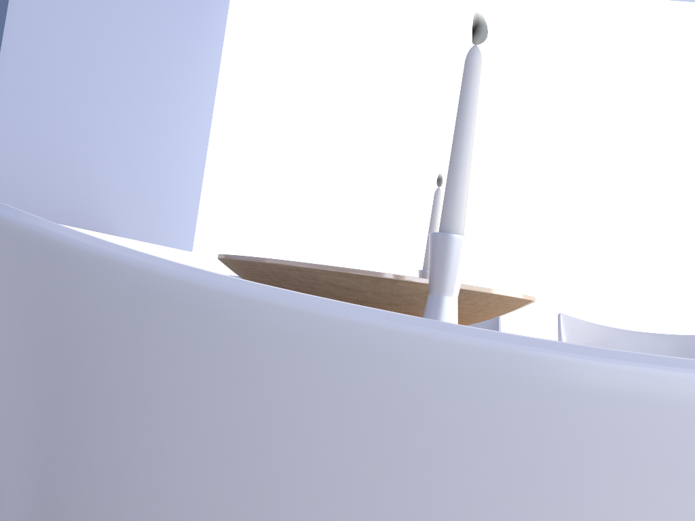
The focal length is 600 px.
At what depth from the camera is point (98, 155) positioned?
2468mm

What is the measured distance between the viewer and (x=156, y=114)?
2.93 m

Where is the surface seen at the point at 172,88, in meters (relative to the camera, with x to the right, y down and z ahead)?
(-0.89, -0.88, 3.07)

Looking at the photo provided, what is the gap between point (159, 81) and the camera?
2.92 metres

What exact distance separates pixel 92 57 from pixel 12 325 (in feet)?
7.97

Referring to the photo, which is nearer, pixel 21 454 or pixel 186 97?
pixel 21 454

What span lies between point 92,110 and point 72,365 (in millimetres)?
2453

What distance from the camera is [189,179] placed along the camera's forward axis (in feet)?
11.3

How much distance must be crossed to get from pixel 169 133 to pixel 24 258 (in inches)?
121

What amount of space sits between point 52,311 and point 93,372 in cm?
3

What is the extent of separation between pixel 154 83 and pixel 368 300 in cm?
248

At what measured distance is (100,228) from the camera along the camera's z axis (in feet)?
8.40

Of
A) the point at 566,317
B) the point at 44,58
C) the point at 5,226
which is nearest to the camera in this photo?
the point at 5,226

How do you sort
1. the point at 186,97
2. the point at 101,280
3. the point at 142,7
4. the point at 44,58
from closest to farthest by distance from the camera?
the point at 101,280, the point at 44,58, the point at 142,7, the point at 186,97

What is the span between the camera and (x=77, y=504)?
0.65ft

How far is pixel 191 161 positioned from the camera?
3439 millimetres

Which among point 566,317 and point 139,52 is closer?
point 566,317

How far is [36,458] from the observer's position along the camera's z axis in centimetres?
21

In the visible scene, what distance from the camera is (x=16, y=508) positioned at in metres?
0.22

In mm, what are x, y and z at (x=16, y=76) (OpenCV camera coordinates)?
(-1059, -590, 1927)

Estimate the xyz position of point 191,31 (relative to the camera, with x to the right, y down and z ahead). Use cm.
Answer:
(-83, -122, 321)

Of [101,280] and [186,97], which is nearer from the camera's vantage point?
[101,280]

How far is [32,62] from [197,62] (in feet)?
4.74
